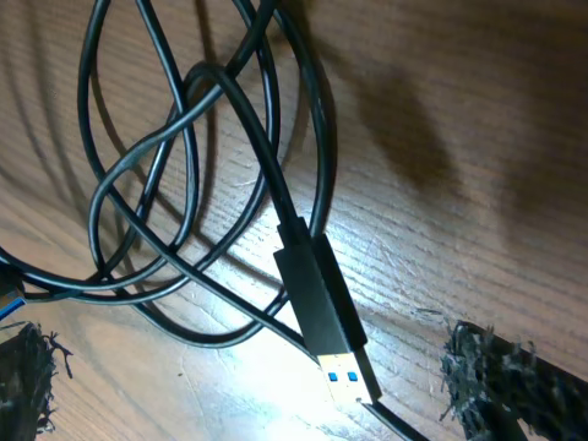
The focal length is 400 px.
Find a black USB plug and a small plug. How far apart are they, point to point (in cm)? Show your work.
Black USB plug: pixel (320, 298), depth ≈ 9.7 cm
Small plug: pixel (4, 288), depth ≈ 16.0 cm
Gap across the image ≈ 11.5 cm
Depth gap = 16.0 - 9.7 = 6.3 cm
Total distance = √(gap across the image² + depth gap²) = √(11.5² + 6.3²) = 13.1 cm
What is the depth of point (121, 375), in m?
0.214
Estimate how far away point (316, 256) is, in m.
0.097
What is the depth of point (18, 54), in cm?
18.7
